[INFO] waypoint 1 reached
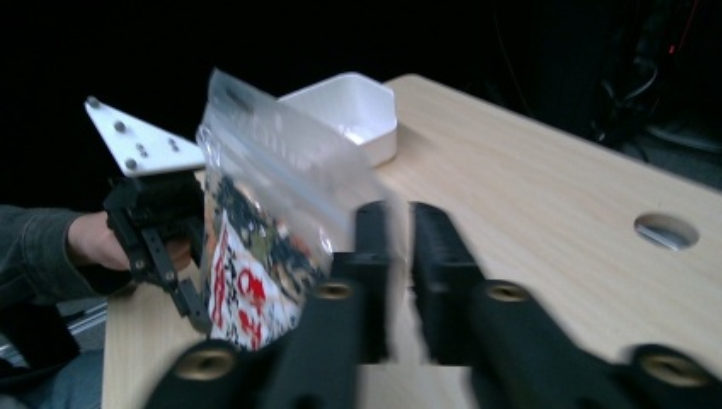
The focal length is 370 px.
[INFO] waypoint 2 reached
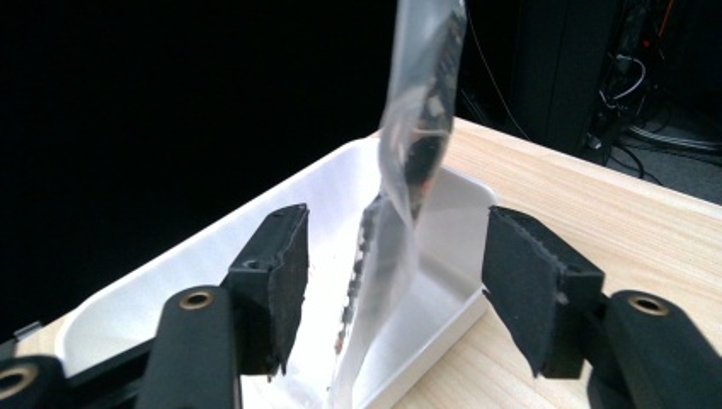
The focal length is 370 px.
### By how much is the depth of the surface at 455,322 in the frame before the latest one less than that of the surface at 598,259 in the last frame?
20.4 cm

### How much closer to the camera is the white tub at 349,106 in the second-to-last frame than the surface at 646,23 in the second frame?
66.1 cm

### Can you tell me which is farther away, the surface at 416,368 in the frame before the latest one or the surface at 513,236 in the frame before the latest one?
the surface at 513,236 in the frame before the latest one

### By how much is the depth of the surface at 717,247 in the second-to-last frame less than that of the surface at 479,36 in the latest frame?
88.0 cm

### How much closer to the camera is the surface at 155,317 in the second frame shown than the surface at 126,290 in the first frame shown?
17.4 cm

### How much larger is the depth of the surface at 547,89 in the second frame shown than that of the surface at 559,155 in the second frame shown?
approx. 79.4 cm

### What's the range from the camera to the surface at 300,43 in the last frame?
approx. 88.5 cm

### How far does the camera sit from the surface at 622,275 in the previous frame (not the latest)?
approx. 31.5 cm

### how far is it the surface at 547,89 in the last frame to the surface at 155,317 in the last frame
approx. 126.4 cm

